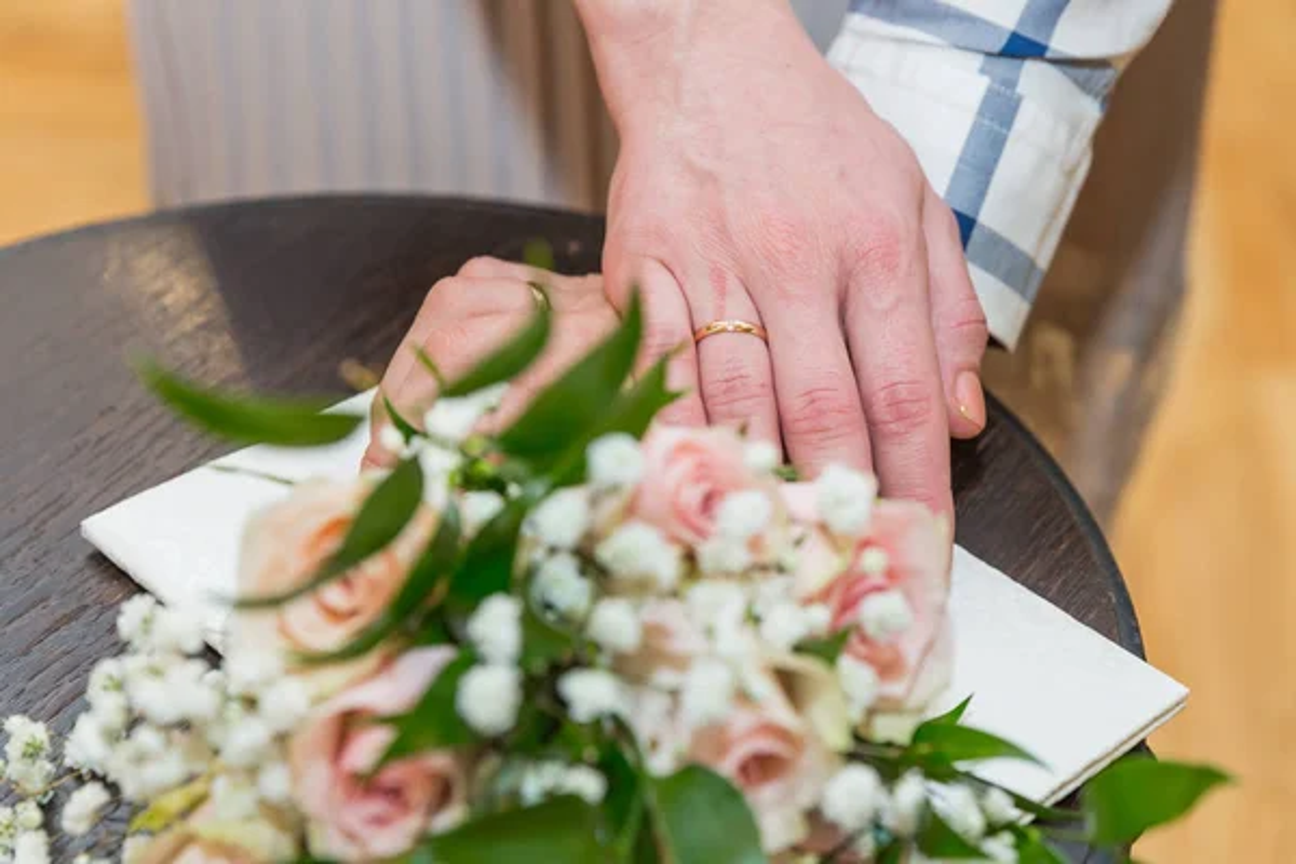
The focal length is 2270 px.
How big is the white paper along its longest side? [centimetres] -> Approximately 29 centimetres.
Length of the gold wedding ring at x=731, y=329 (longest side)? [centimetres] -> Approximately 2 centimetres.
